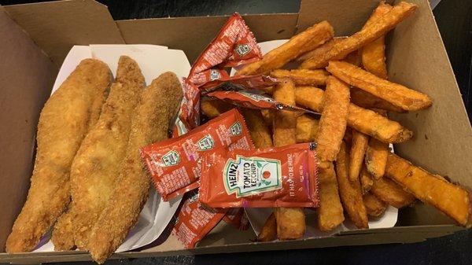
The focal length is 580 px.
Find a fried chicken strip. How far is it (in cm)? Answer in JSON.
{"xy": [104, 152], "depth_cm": 40.8}
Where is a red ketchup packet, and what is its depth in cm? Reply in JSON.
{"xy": [260, 178], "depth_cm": 36.4}
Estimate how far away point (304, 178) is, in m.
0.36
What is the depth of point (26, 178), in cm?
44.2
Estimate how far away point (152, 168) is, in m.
0.39
